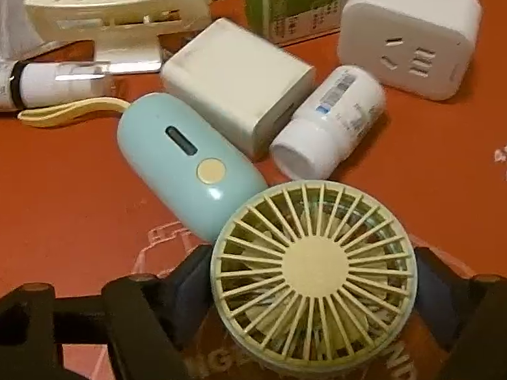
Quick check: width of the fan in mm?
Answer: 55
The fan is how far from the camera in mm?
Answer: 132
